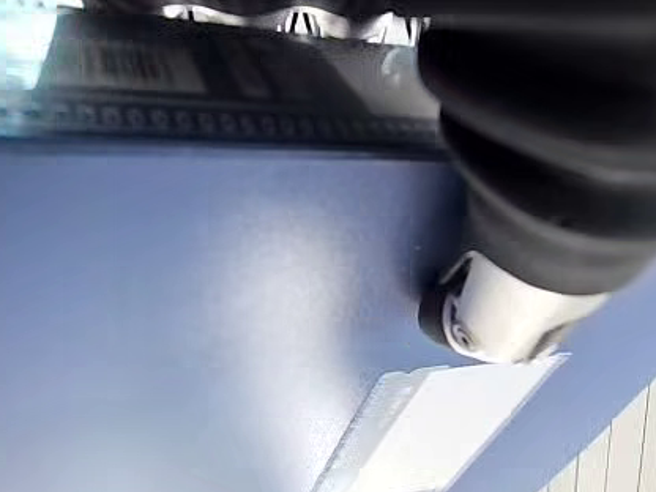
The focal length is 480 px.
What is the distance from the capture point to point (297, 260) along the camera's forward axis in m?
0.081

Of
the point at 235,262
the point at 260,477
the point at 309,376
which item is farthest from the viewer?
the point at 260,477

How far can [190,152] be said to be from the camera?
64mm

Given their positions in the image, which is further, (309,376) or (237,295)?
(309,376)

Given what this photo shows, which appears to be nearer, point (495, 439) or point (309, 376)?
point (309, 376)

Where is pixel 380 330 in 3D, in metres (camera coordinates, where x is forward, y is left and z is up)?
(0.102, -0.011, -0.018)

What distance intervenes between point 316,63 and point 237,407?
0.075 metres

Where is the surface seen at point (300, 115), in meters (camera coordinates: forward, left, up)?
(0.073, 0.004, 0.020)

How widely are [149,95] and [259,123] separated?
1.6 cm

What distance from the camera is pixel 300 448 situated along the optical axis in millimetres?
128

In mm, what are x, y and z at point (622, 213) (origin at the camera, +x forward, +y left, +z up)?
(60, -37, 4)

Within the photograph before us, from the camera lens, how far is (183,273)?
0.077 m

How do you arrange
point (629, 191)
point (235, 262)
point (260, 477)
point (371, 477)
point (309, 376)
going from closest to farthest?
1. point (629, 191)
2. point (235, 262)
3. point (309, 376)
4. point (260, 477)
5. point (371, 477)

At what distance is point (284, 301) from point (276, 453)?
5.9cm

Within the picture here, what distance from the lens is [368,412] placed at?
125 mm

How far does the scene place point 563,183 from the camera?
0.059 meters

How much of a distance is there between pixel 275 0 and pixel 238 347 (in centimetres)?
6.1

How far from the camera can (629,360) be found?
0.159 metres

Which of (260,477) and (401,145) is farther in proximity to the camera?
(260,477)

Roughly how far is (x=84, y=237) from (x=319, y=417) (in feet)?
0.249

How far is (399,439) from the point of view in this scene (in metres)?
0.142

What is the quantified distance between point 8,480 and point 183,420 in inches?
1.55

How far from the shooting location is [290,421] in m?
0.117
